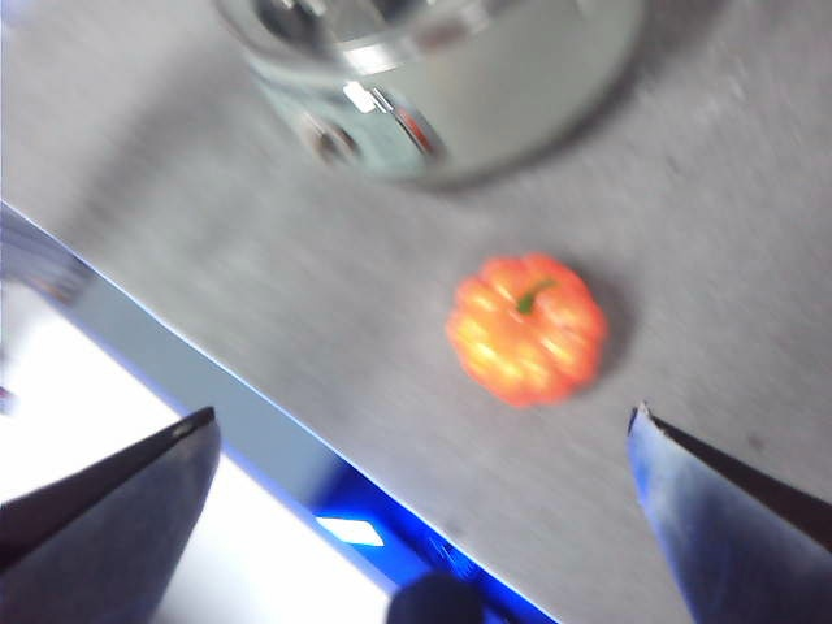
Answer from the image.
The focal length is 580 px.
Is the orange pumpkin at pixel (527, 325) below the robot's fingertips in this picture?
No.

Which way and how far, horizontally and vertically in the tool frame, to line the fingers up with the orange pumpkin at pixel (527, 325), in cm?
5.2 cm to the right; 4.2 cm down.

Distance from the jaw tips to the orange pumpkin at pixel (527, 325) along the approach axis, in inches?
6.2 in.

